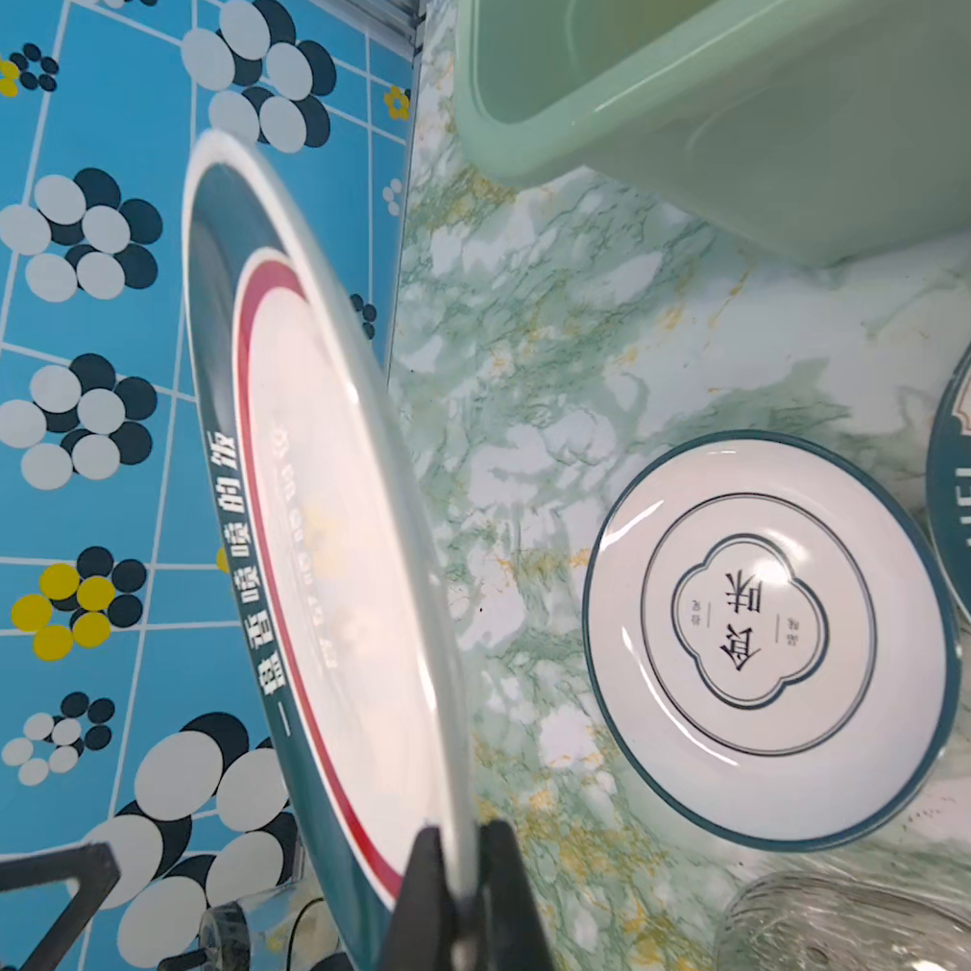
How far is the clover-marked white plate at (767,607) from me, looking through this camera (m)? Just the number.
0.31
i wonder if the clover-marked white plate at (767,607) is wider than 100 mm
yes
